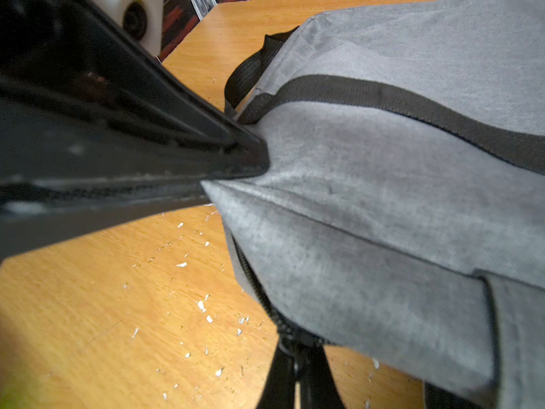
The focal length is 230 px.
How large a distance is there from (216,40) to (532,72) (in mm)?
512

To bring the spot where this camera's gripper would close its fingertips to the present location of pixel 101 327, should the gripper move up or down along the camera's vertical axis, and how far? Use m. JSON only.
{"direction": "down", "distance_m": 0.067}

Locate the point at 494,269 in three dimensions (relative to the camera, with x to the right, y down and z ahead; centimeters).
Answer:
(7.2, 2.0, 6.9)

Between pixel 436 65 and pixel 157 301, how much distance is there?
0.325m

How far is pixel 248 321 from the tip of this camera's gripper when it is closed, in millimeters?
119

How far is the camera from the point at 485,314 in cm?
6.2

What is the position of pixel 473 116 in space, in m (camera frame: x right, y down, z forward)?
(0.134, -0.055, 0.143)

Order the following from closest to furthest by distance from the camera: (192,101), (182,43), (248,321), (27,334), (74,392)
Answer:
(192,101), (248,321), (74,392), (27,334), (182,43)

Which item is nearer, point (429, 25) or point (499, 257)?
point (499, 257)

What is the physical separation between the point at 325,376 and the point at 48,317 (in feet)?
1.134

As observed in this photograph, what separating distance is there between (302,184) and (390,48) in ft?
0.660

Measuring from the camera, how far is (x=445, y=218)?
0.251ft

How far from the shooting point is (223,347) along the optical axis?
0.199 metres

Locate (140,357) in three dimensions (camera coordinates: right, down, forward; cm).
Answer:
(-12.0, 13.1, 22.0)

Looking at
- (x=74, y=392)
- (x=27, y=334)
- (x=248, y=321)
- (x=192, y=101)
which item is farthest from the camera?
(x=27, y=334)

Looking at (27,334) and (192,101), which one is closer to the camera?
(192,101)

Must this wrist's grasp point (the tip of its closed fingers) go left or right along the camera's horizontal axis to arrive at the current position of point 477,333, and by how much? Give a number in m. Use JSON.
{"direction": "right", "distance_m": 0.049}

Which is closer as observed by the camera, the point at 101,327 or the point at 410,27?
the point at 410,27

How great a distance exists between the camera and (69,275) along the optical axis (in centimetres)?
29.5

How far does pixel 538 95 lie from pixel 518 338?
17.3 cm

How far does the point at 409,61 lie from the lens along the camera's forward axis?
0.616 feet

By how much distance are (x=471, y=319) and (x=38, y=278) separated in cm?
43.3

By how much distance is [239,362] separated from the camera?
0.189 metres

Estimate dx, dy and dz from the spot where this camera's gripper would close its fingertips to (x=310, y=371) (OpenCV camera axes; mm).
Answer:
(4, -4, -27)

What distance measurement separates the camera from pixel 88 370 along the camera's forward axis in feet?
0.757

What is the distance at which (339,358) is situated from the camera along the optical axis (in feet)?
0.551

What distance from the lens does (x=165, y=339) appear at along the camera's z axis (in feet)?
0.721
